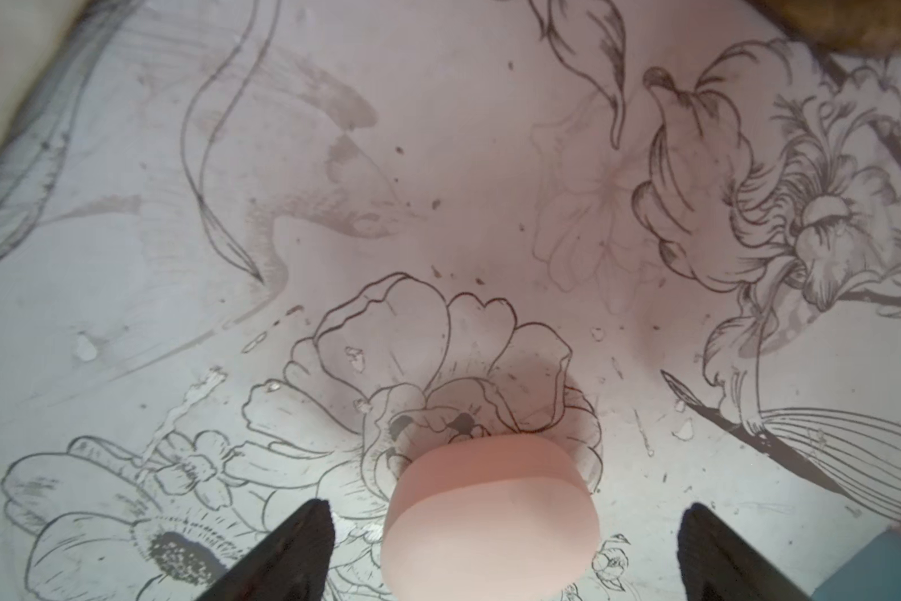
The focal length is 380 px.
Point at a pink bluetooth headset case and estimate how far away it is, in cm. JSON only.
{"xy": [491, 521], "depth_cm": 9.8}
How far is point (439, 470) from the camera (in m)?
0.103
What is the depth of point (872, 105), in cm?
11.1
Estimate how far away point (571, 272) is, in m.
0.111
